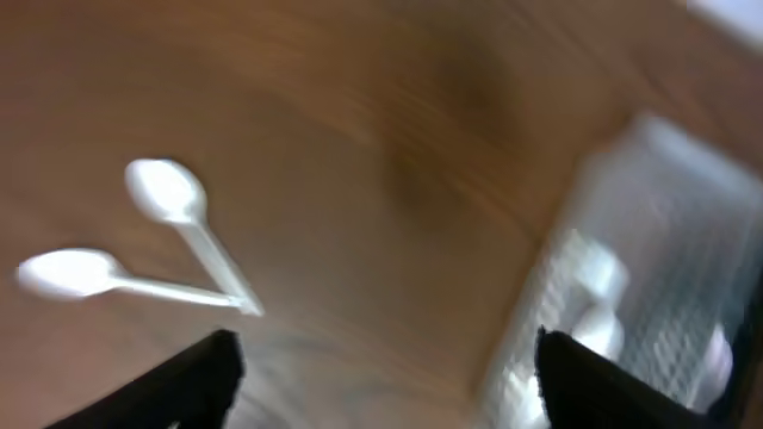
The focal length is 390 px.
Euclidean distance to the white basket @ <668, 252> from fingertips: 17.7 inches
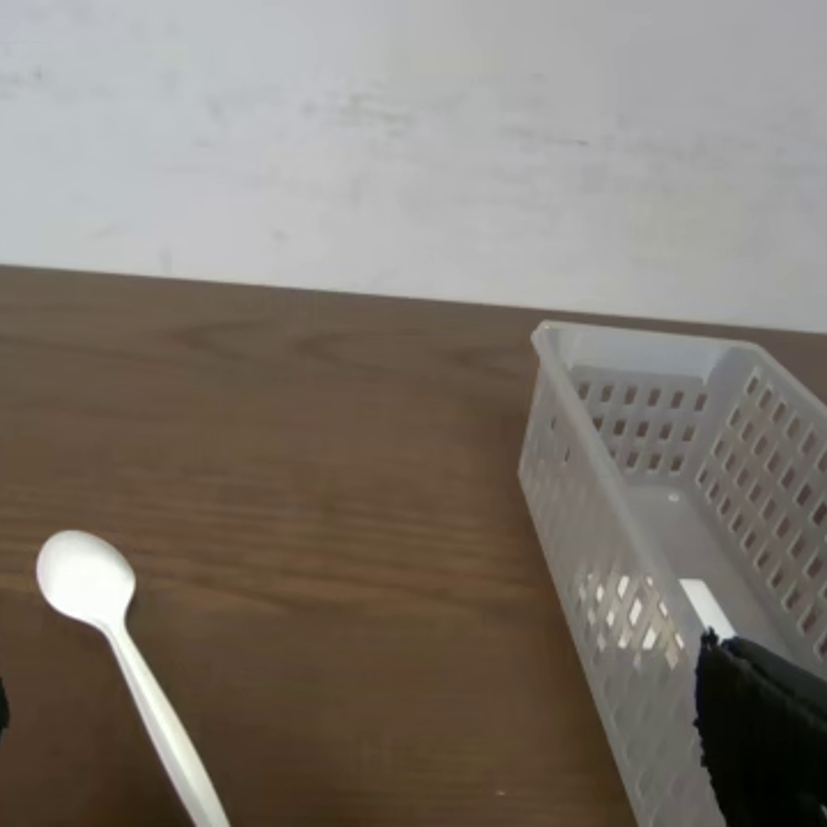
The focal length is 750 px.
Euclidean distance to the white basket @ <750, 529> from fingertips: 13.7 inches
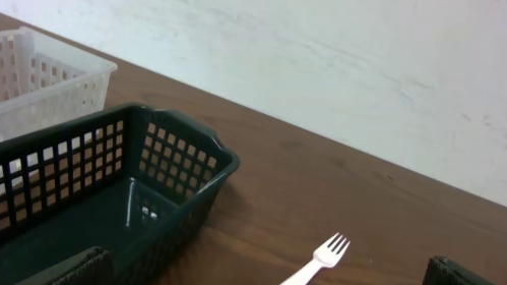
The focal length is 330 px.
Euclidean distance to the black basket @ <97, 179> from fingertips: 11.2 inches
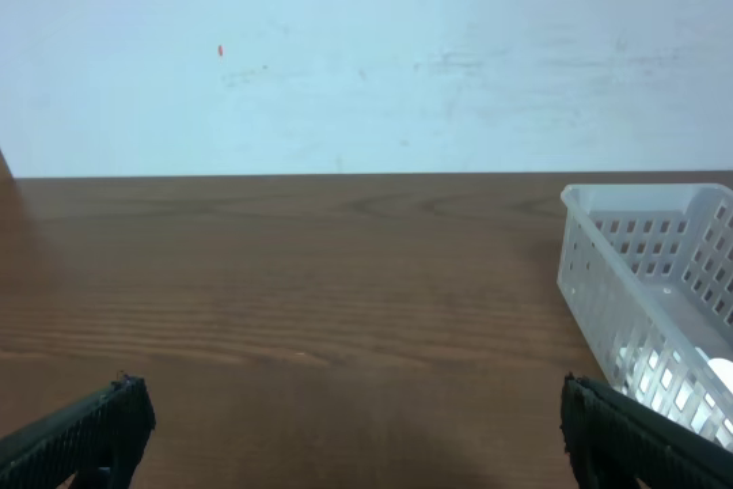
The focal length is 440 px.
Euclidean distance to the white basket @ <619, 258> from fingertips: 9.8 inches
